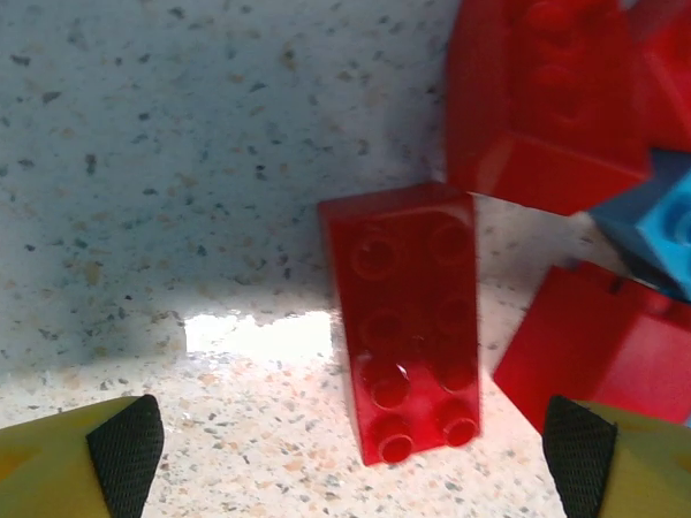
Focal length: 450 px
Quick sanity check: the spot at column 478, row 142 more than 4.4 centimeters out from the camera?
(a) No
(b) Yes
b
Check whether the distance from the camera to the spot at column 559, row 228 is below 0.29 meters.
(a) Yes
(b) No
a
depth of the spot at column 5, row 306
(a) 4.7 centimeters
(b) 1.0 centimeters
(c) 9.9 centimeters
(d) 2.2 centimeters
c
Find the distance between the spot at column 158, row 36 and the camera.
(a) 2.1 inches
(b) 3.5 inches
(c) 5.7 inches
b
